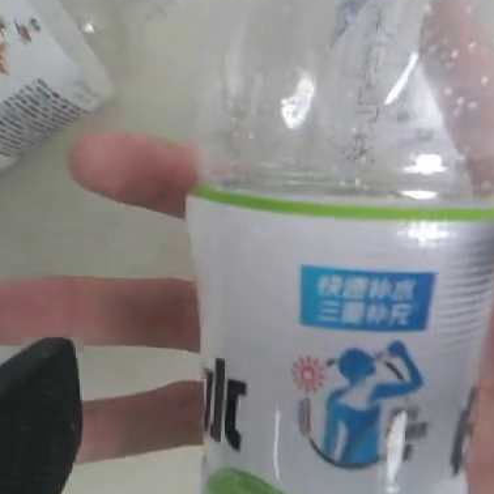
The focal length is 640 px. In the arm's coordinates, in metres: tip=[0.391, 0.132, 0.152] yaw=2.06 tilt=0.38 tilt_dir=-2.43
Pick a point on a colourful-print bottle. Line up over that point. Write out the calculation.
Colourful-print bottle: pixel (13, 49)
Where the gripper would land: (340, 286)
Offset right in the image: about -0.122 m
Offset up in the image: about 0.091 m
Image right, in the arm's axes = (cos(yaw), sin(yaw)) = (cos(2.06), sin(2.06)) = (-0.470, 0.883)
Image up, in the arm's axes = (-sin(yaw), cos(yaw)) = (-0.883, -0.470)
Move = offset right * image right + offset up * image up = -0.122 * (-0.470, 0.883) + 0.091 * (-0.883, -0.470) = (-0.023, -0.150) m
Target = tip + move = (0.391, 0.132) + (-0.023, -0.150) = (0.368, -0.018) m
Length of the move = sqrt((-0.023)^2 + (-0.150)^2) = 0.152 m
Lined up before moving (within 0.02 m)? 0.152 >= 0.02, so no
